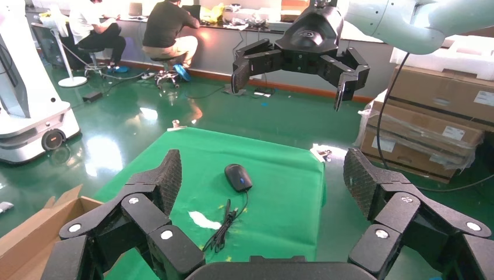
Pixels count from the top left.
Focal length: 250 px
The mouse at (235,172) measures 6 centimetres across.
